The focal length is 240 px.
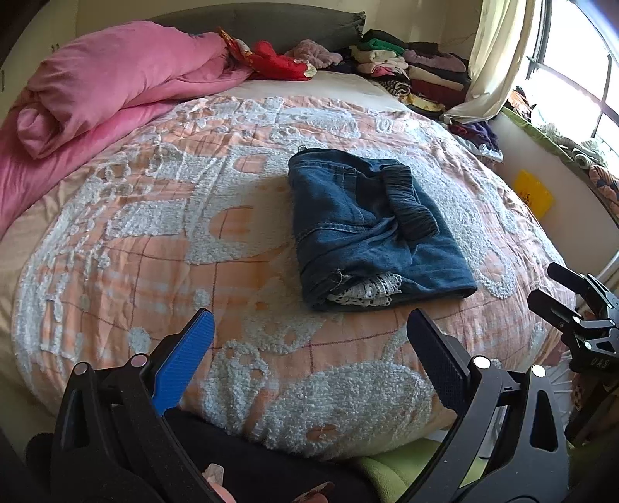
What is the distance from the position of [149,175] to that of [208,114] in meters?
0.256

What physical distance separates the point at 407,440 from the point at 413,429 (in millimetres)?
18

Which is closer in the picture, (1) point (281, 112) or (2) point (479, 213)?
(2) point (479, 213)

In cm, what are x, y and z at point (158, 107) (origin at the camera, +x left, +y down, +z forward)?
(41.7, -38.9, 48.1)

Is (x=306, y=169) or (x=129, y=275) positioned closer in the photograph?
(x=129, y=275)

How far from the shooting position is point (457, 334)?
0.195m

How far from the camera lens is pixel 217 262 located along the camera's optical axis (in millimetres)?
205

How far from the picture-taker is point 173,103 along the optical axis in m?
0.521

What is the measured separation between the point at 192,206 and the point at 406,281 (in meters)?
0.242

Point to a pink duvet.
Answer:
(96,92)

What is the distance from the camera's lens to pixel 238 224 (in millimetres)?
240

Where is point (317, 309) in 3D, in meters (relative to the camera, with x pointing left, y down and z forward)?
(-0.007, 0.050, 0.190)

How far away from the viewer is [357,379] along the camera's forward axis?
0.169 meters

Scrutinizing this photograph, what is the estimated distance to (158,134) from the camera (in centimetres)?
37.1

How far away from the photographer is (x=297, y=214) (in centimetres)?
20.7

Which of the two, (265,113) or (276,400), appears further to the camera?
(265,113)

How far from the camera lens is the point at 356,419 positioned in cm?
15.6

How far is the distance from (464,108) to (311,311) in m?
1.861
